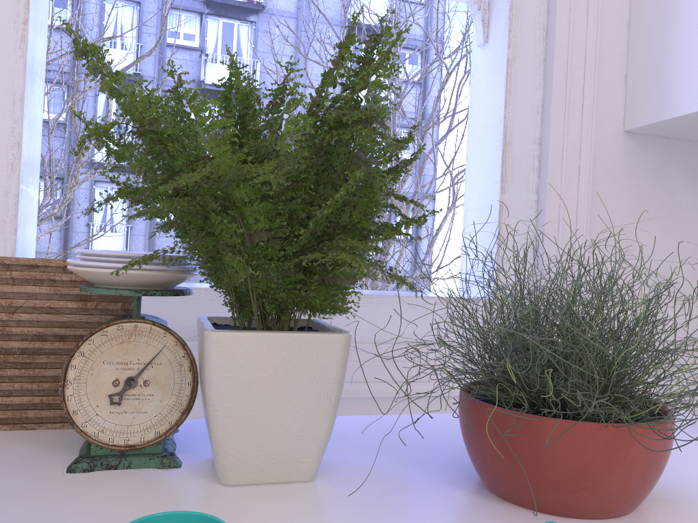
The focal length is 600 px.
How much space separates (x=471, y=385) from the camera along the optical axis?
0.65 m

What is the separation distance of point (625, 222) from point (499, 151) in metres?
0.37

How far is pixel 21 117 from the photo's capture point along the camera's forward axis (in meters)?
1.13

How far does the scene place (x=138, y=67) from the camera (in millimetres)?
4307

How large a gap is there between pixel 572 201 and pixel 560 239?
10 centimetres

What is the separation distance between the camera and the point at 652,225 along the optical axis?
153 cm

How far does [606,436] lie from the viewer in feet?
1.95

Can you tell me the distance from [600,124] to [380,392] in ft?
2.76

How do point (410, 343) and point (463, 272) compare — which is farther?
point (463, 272)

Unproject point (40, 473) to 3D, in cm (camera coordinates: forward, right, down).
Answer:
(67, -34, 24)

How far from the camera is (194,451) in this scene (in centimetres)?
78

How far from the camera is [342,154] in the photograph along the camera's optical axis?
677 mm

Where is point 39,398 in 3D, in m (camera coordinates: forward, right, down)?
(0.83, -0.43, 0.19)

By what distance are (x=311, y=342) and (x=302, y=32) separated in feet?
14.5

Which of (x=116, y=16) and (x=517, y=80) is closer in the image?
(x=517, y=80)

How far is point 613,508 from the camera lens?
24.4 inches

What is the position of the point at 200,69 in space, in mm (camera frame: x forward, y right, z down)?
(4432, -1087, -1412)

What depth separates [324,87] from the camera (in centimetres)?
66

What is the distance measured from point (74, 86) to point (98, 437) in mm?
2227

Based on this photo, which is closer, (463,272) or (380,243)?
(463,272)

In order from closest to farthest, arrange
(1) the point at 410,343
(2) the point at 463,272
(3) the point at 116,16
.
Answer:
(1) the point at 410,343 → (2) the point at 463,272 → (3) the point at 116,16

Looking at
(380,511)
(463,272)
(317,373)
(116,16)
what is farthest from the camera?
(116,16)

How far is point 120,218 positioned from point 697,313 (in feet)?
12.3
